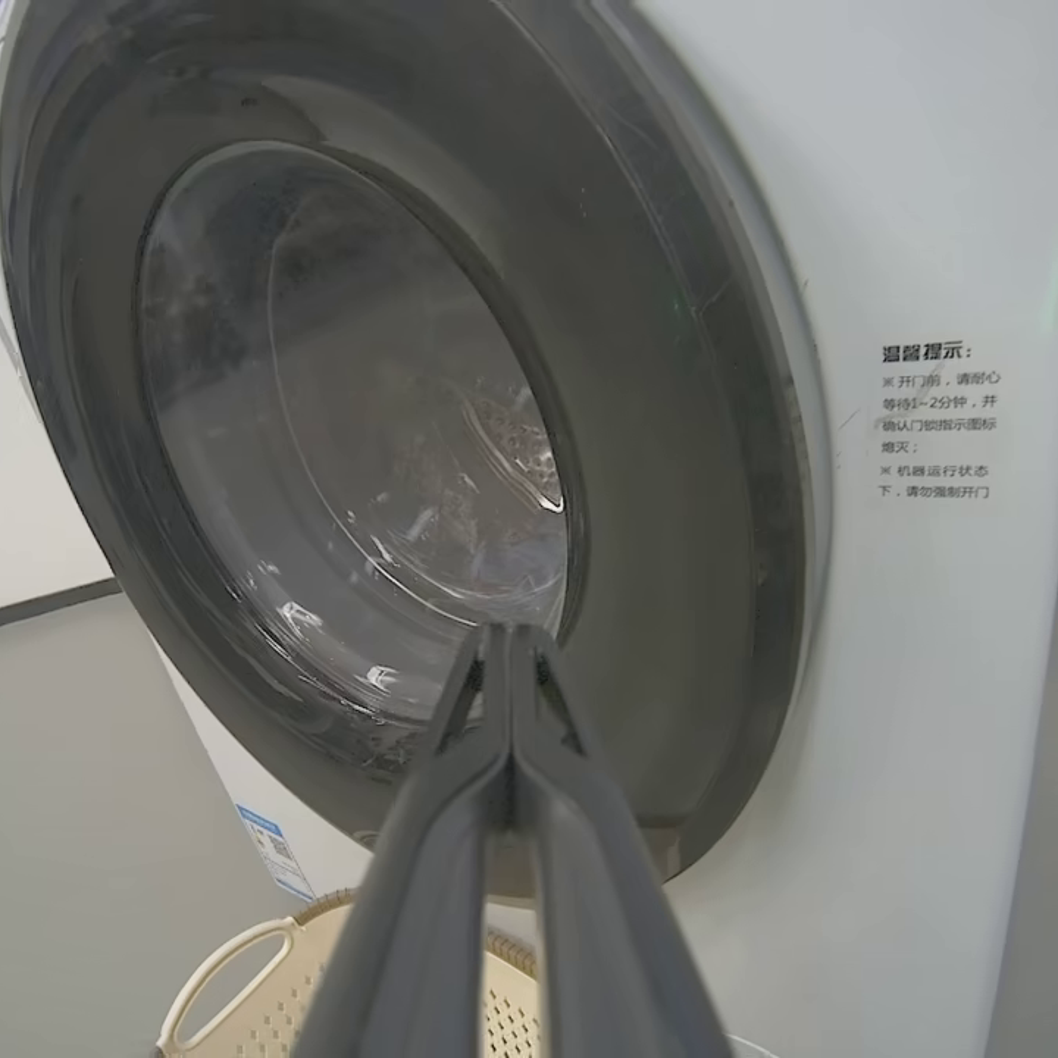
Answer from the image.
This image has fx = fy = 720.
Query: To get the printed notice more centred, should the arm rotate the camera a bit left? Format: JSON
Result: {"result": "no"}
Query: If the printed notice were nudged toward the picture's centre line, which way would it travel, right or left? Format: JSON
Result: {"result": "left"}
